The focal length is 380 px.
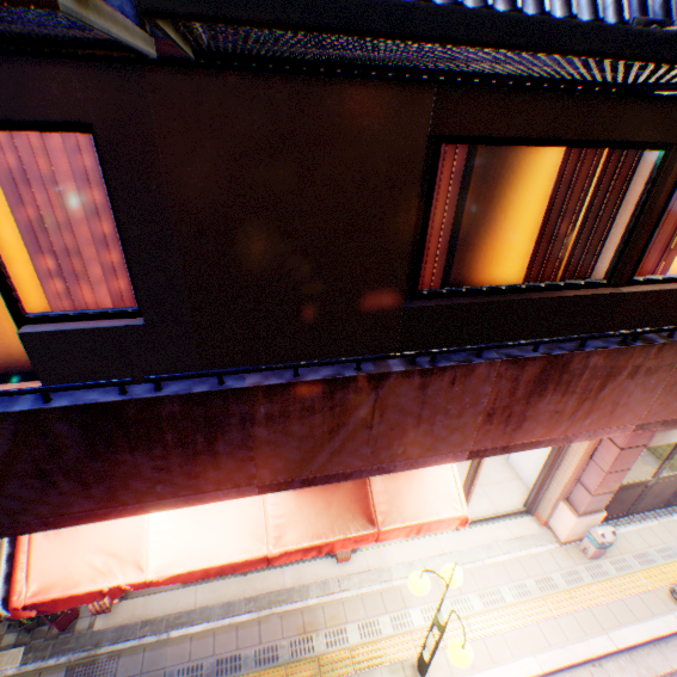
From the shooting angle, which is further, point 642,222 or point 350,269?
point 642,222

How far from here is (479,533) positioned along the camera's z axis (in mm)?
7504

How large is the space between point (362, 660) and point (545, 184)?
709 centimetres

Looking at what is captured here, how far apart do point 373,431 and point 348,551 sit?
4657 mm

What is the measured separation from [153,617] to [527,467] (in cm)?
779

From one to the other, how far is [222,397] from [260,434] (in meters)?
0.46

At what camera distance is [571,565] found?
23.0ft

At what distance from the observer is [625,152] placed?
4219mm

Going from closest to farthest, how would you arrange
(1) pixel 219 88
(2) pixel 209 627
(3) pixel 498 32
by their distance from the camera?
(3) pixel 498 32
(1) pixel 219 88
(2) pixel 209 627

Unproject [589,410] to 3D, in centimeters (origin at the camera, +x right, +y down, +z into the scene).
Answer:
(246, 71, 372)

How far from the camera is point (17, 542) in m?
4.10

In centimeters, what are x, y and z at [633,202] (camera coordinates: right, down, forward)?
(342, -157, 448)

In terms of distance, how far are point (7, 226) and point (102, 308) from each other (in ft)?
3.19

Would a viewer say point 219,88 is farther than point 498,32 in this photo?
Yes

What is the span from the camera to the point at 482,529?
758 cm

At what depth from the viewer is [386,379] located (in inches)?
114

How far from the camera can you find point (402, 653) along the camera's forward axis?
5730mm

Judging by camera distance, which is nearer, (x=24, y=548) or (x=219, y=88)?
(x=219, y=88)

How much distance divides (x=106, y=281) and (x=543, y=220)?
15.5 ft

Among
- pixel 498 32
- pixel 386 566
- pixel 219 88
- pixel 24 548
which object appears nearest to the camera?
pixel 498 32

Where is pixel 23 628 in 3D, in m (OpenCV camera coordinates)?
(-4.74, 4.38, 5.61)

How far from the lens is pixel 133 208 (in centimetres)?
313

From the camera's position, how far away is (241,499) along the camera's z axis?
4.54 meters
